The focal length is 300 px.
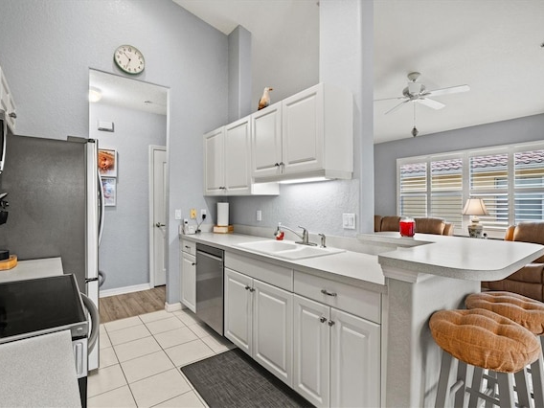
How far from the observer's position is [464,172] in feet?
19.2

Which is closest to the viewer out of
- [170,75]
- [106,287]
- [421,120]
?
[170,75]

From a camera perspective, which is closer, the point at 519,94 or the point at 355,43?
the point at 355,43

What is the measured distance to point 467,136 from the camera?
5.77 m

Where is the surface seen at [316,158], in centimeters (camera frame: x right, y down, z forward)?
(32, -32, 209)

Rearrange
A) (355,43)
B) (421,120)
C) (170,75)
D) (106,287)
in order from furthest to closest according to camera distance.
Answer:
(421,120) → (106,287) → (170,75) → (355,43)

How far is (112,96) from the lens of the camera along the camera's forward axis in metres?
3.82

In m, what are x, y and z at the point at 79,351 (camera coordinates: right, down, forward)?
(-0.57, 0.44, 0.90)

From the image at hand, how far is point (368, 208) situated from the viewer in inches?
86.6

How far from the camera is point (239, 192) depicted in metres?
3.07

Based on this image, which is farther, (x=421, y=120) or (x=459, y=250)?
(x=421, y=120)

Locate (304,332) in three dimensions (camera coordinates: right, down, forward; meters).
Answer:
(0.19, 0.77, 1.75)

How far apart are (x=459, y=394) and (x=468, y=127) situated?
5834 millimetres

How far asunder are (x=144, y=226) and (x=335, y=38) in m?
3.53

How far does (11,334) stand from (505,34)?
4.34 metres

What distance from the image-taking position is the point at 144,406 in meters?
1.86

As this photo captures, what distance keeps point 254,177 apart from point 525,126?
5.16m

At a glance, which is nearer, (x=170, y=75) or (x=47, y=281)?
(x=47, y=281)

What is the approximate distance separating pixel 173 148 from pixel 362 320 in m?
2.88

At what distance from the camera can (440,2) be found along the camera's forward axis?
8.74 ft

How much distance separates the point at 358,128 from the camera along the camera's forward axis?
86.4 inches

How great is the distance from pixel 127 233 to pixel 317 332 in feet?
11.3

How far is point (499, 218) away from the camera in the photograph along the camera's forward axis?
5327 millimetres
